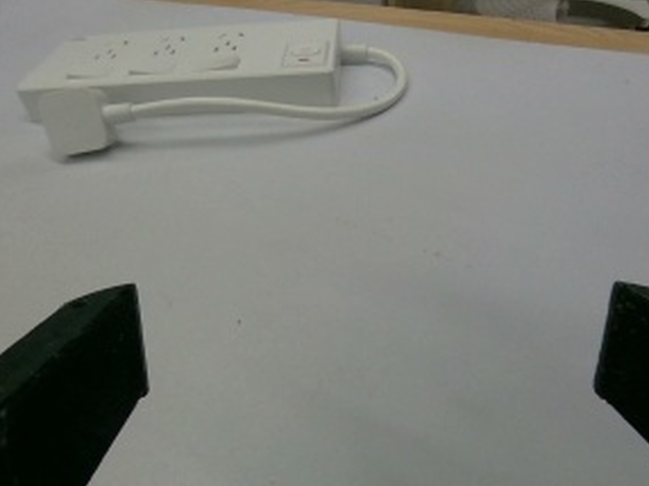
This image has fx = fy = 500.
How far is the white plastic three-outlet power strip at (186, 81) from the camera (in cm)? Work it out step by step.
Physical size ≈ 25.3 cm
Opposite edges: (22, 103), (391, 55)
Apparent size = √((391 − 22)² + (103 − 55)²) = 372 px
Depth = focal length × physical size / apparent size = 500 × 25.3 / 372 = 34.0 cm
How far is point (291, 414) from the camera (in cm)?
16.9
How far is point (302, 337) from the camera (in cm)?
19.2
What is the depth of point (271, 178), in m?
0.268
